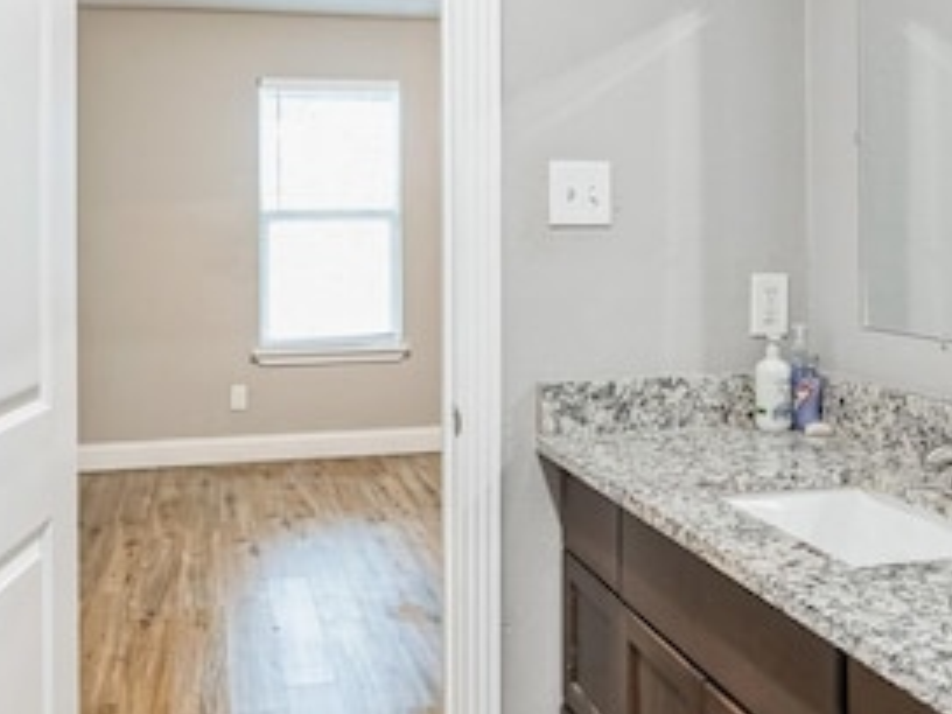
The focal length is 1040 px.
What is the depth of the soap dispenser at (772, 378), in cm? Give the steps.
Opposite edges: (772, 337), (772, 432)
Actual size: about 18.2 cm
Size in the image = 432 - 337 = 95 px
Distance = focal length * actual size / size in the image = 1040 * 18.2 / 95 = 199.2 cm
